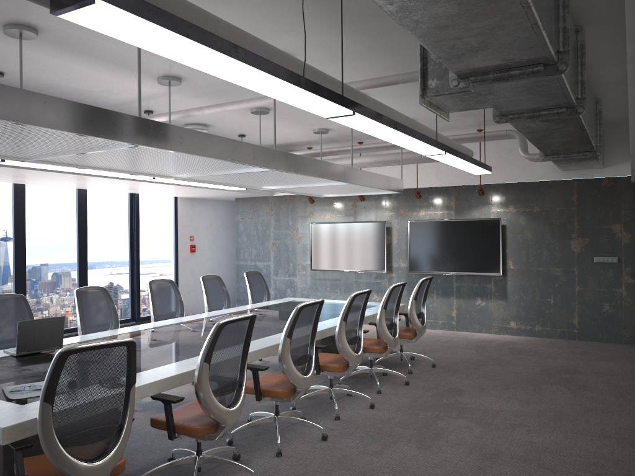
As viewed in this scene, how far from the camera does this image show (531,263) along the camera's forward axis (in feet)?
29.4

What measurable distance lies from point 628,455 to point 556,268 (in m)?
5.02

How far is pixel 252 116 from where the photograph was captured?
25.0 feet

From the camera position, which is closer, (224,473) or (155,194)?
(224,473)

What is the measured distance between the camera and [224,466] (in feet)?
13.1

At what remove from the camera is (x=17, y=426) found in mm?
2724

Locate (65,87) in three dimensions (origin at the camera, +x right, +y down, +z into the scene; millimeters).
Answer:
(-2784, -1668, 6074)

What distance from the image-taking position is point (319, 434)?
4636mm

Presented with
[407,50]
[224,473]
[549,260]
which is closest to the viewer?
[224,473]

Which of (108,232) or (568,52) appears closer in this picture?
(568,52)

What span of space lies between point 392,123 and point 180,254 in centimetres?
845

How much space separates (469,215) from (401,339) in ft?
11.1

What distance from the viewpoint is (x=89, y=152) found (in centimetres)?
401

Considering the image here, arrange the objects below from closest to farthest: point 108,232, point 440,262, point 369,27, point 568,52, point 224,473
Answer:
point 568,52
point 224,473
point 369,27
point 440,262
point 108,232

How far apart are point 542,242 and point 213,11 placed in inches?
266

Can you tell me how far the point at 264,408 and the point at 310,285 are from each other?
227 inches

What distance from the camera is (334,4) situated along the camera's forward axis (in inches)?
157

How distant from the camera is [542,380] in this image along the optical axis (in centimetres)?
627

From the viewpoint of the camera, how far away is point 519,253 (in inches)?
356

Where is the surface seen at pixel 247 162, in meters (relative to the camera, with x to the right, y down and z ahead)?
(-0.60, -0.65, 4.76)

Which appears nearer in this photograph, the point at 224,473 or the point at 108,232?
the point at 224,473

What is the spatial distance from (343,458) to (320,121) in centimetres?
514

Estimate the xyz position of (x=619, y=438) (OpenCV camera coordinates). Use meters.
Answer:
(2.45, 1.63, 4.47)
